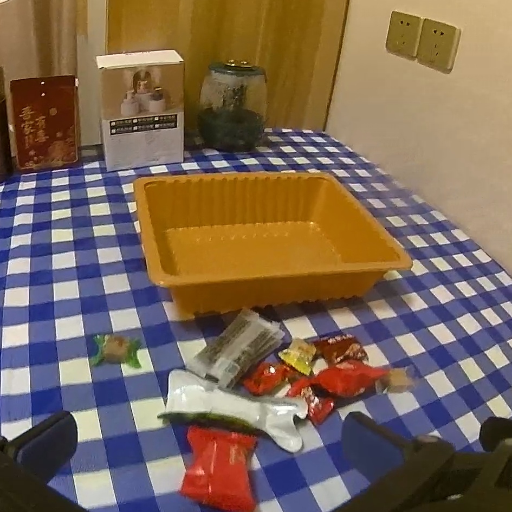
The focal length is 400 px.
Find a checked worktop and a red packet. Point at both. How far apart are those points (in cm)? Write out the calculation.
Checked worktop: pixel (5, 310), depth ~ 38.0 cm
Red packet: pixel (221, 475), depth ~ 25.6 cm
Offset in the image plane ~ 24.7 cm
Depth offset = 38.0 - 25.6 = 12.4 cm
Straight-line distance = sqrt(offset in the image plane**2 + depth offset**2) = sqrt(24.7**2 + 12.4**2) = 27.6 cm
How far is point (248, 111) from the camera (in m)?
0.664
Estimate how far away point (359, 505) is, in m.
0.066
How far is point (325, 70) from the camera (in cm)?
75.9
